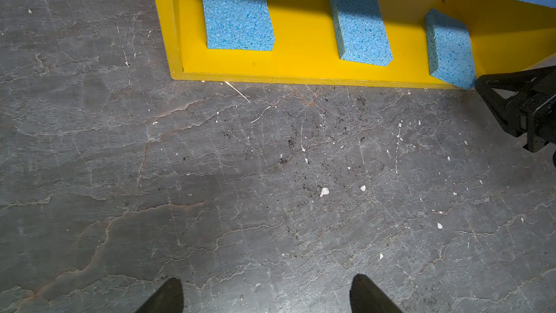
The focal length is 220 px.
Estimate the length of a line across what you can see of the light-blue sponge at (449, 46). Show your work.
Real span ≈ 11.8 cm
Edges: (446, 15), (454, 85)
Span in the image = √((454 − 446)² + (85 − 15)²) = 70 px
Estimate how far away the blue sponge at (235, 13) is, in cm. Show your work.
Real span ≈ 7.3 cm
Edges: (204, 13), (268, 13)
Span in the image = 268 − 204 = 64 px
Depth = focal length × real span / span in the image = 220 × 7.3 / 64 = 25.1 cm
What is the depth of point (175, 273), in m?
0.190
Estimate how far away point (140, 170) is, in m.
0.205
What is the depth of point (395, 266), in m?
0.245
